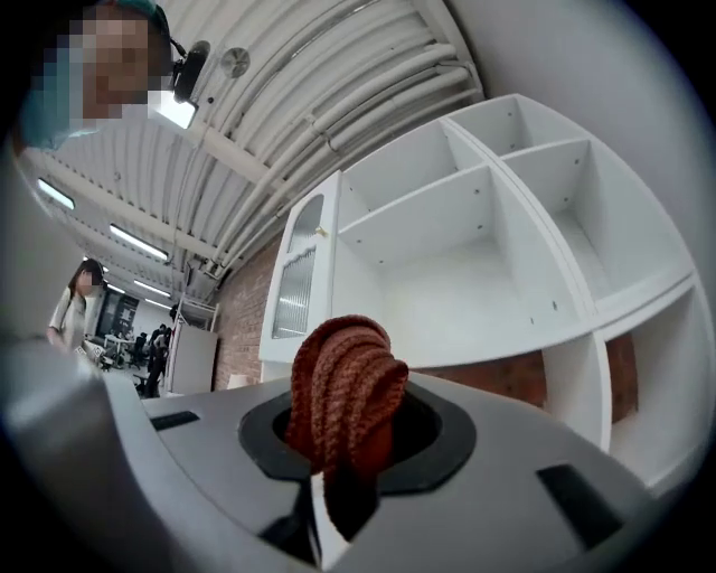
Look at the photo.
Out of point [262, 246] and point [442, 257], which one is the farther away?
point [262, 246]
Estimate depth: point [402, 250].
0.501 m
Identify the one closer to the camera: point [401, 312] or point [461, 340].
point [461, 340]
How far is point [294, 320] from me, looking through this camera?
0.402 m
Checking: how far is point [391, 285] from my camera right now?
0.565 m
